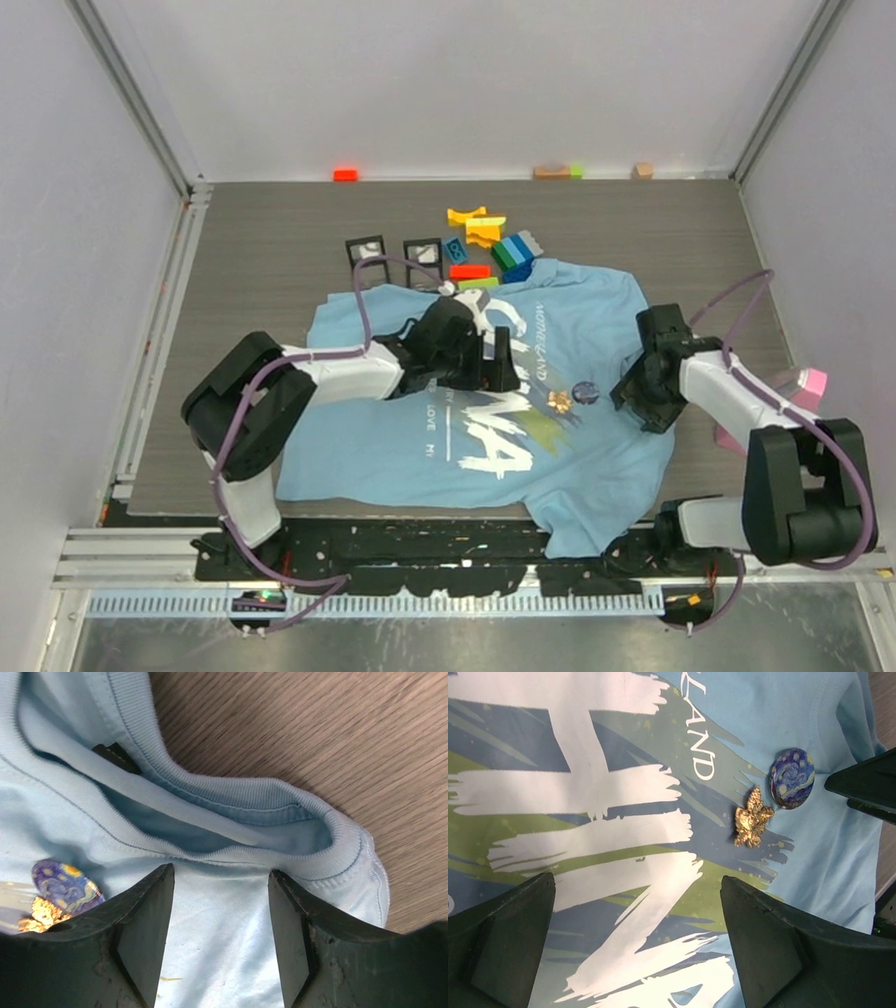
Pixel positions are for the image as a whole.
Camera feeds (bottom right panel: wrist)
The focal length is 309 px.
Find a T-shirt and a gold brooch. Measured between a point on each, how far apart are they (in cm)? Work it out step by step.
T-shirt: pixel (804, 715), depth ≈ 22.1 cm
Gold brooch: pixel (752, 818), depth ≈ 21.6 cm
Offset in the image plane ≈ 8.6 cm
Depth offset = 22.1 - 21.6 = 0.5 cm
Distance = sqrt(offset in the image plane^2 + depth offset^2) = sqrt(8.6^2 + 0.5^2) = 8.6 cm
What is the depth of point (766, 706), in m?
0.20
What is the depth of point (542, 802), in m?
0.14
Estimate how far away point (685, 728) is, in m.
0.18
